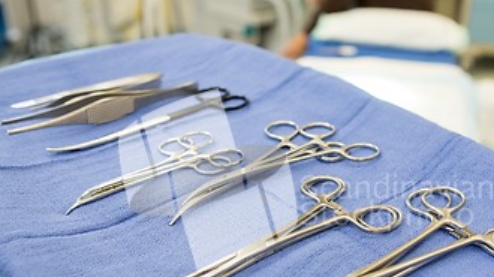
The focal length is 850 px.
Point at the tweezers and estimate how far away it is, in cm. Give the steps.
Position in the image: (101, 107)
Opposite edges: (2, 123), (198, 87)
Span in pixels = √((198 - 2)² + (123 - 87)²) = 199 px
Physical span ≈ 14.4 cm
Depth = focal length × physical span / span in pixels = 850 × 14.4 / 199 = 61.5 cm
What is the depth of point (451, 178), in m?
0.533
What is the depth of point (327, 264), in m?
0.467
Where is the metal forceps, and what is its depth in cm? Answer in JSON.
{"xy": [382, 274], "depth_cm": 44.8}
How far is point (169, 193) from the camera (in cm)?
52.7
